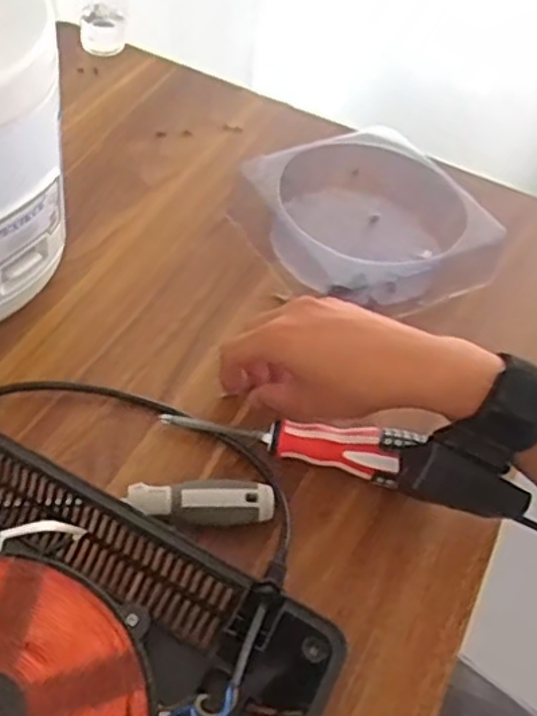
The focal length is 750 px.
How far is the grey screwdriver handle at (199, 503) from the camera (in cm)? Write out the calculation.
Endpoints: (122, 500), (275, 500)
Real size ≈ 9.1 cm
Size in the image = 275 - 122 = 153 px
Distance from the camera = focal length * real size / size in the image = 750 * 9.1 / 153 = 44.6 cm
